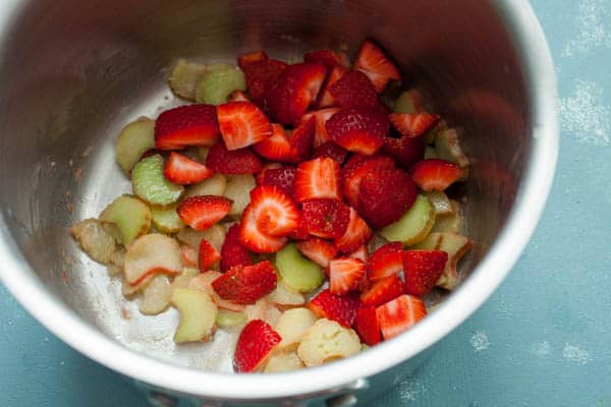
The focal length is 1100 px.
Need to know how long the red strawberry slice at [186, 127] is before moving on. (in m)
0.027
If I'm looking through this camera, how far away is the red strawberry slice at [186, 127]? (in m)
0.462
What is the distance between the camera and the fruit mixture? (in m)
0.443
